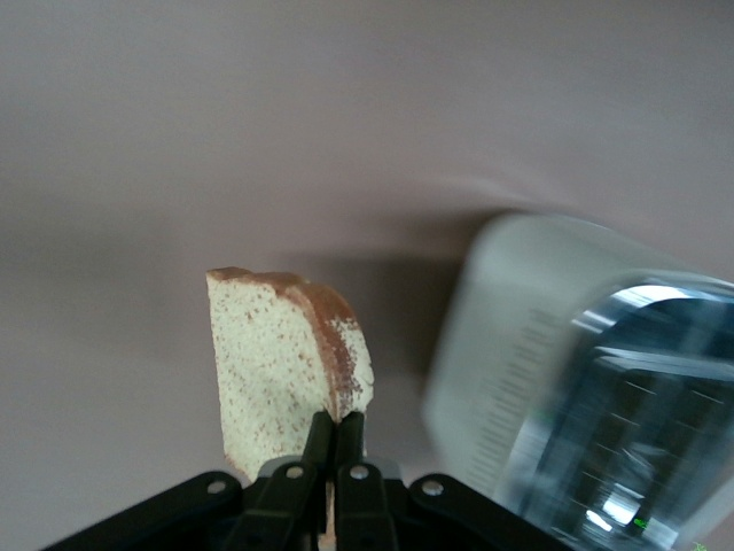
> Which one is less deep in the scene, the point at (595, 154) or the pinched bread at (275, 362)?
The pinched bread at (275, 362)
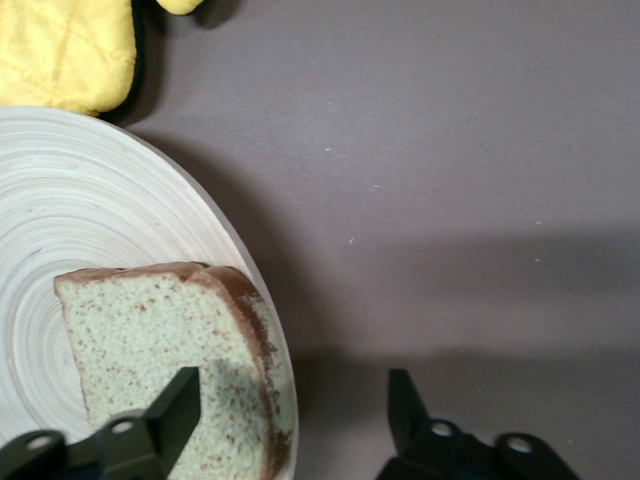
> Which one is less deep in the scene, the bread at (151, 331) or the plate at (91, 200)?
The bread
